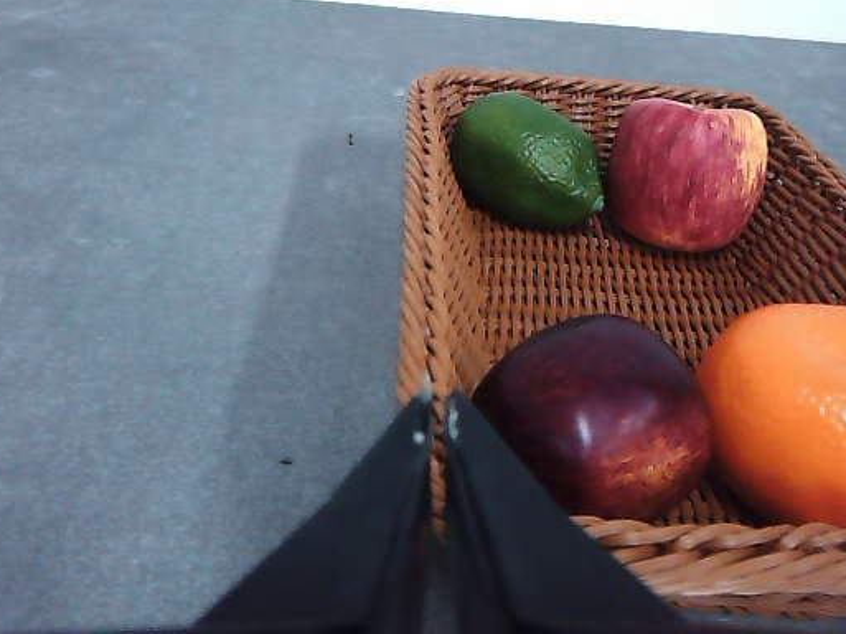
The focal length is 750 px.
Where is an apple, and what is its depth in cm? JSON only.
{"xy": [685, 167], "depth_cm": 33.0}
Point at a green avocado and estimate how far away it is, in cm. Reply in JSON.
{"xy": [525, 162], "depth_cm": 34.8}
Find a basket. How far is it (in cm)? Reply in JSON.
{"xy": [484, 283], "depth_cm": 33.4}
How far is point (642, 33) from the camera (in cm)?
71.2
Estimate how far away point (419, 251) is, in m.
0.257
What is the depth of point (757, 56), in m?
0.684
